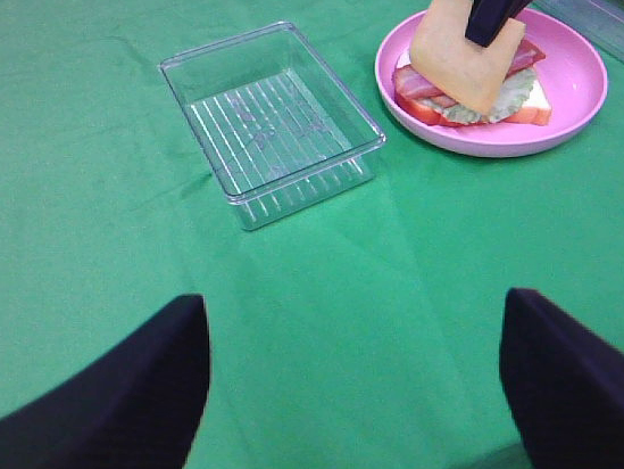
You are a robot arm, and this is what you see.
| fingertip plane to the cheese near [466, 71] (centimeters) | 36.4 |
